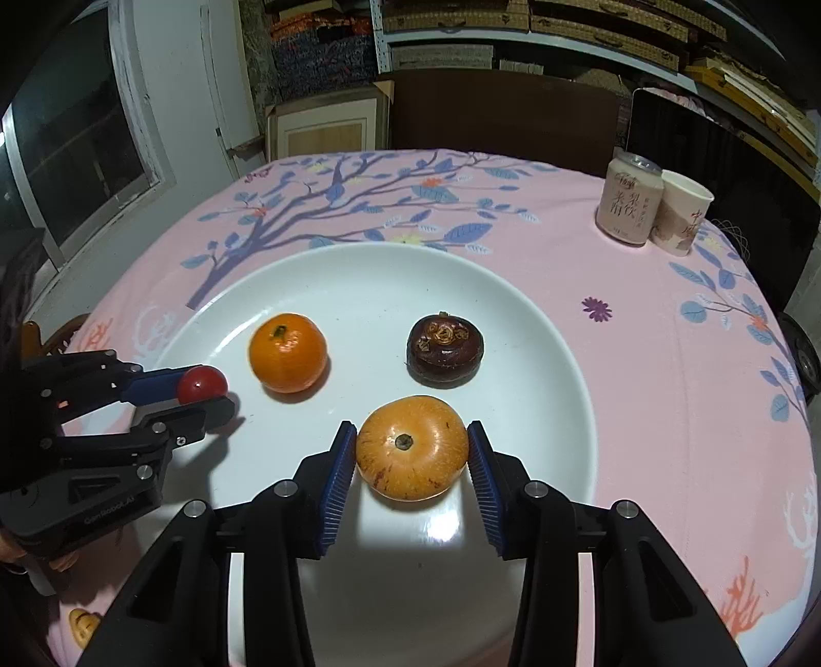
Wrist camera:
As for the orange-yellow fruit at (x=286, y=350) and the white oval plate, the farther away is the orange-yellow fruit.
Measured across, the dark fruit at (x=446, y=348) comes to forty millimetres.
Measured point to point, the orange-yellow fruit at (x=286, y=350) and the white oval plate at (x=411, y=584) are one hundred twenty-eight millimetres apart.
Seen from the camera, the dark fruit at (x=446, y=348) lies at a depth of one hundred sixty-three millimetres.
